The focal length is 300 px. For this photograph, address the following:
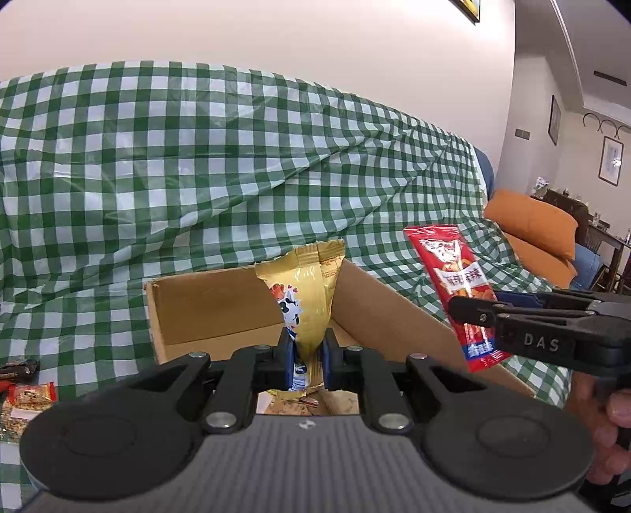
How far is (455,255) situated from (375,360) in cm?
18.1

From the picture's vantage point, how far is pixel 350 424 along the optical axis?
60 millimetres

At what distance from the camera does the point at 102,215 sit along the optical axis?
0.402 metres

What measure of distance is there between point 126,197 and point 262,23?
541 mm

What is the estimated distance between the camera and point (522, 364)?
1.462ft

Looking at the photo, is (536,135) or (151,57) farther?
(536,135)

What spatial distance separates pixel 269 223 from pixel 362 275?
286 mm

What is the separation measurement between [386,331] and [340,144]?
485 millimetres

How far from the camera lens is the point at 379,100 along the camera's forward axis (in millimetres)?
856

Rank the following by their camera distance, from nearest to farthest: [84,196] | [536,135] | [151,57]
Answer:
[84,196] → [151,57] → [536,135]

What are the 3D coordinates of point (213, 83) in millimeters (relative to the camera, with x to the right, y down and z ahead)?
(-197, -370, 495)

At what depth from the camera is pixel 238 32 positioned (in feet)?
1.724

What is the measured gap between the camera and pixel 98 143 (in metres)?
0.394

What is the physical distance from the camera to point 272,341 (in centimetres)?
40.1

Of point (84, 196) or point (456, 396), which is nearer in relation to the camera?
point (456, 396)

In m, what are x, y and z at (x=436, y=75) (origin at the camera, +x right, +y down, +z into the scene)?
(0.549, -0.809, 0.980)

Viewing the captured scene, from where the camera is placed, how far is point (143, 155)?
0.450 m

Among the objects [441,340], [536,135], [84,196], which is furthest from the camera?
[536,135]

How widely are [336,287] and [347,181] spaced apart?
36.3cm

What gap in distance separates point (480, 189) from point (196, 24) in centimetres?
124.3

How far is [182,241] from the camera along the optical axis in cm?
52.1

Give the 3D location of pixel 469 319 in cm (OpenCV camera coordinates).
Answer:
(11.1, 3.8, 17.7)

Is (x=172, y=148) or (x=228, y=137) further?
(x=228, y=137)
